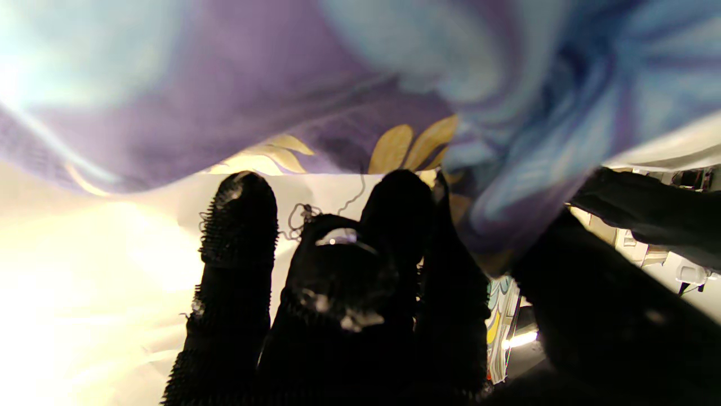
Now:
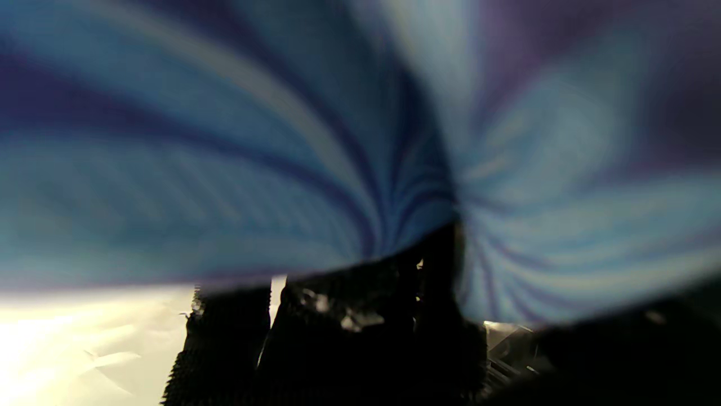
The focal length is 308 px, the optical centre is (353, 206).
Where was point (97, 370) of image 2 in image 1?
[150, 364]
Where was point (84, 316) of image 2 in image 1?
[144, 314]
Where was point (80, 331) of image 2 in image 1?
[140, 328]
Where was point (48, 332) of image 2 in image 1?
[115, 327]
